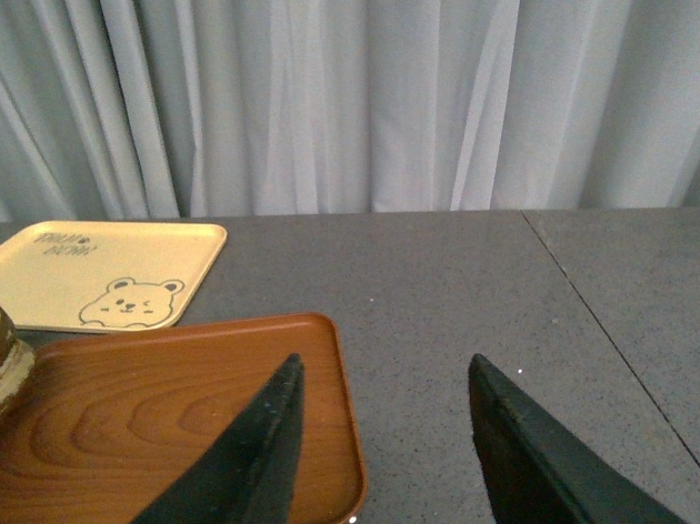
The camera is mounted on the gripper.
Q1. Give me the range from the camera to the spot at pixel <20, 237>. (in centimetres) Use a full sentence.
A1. From the lens, the spot at pixel <20, 237> is about 63.5 centimetres away.

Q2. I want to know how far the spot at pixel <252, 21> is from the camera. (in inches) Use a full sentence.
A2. From the viewpoint of this photo, the spot at pixel <252, 21> is 21.1 inches away.

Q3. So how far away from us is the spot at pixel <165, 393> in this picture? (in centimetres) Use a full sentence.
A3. The spot at pixel <165, 393> appears at a camera distance of 39.5 centimetres.

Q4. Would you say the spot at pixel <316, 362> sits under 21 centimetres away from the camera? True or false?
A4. false

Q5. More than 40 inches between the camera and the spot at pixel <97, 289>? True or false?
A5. false

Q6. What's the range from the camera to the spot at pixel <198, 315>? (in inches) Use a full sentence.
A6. Looking through the camera, the spot at pixel <198, 315> is about 19.3 inches away.

